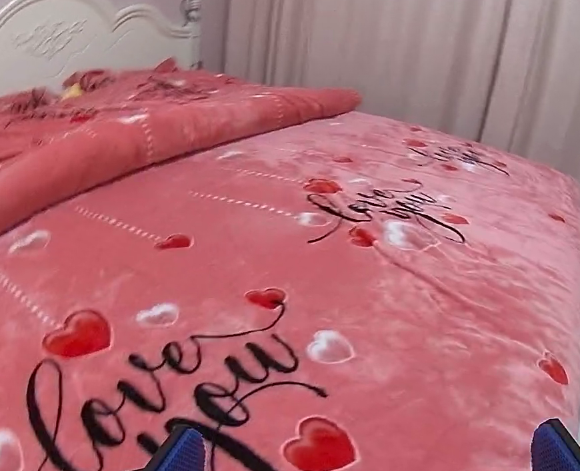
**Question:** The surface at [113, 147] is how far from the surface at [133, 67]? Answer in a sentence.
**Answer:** They're about 144.1cm apart.

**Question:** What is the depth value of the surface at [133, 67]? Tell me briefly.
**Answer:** Roughly 201.0cm.

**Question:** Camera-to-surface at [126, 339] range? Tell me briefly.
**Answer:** About 41.2cm.

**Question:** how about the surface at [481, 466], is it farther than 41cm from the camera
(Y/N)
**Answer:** N

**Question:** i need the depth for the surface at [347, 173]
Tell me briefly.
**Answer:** Somewhere near 95.8cm.

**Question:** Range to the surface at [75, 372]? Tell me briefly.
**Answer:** 36.1cm from the camera.

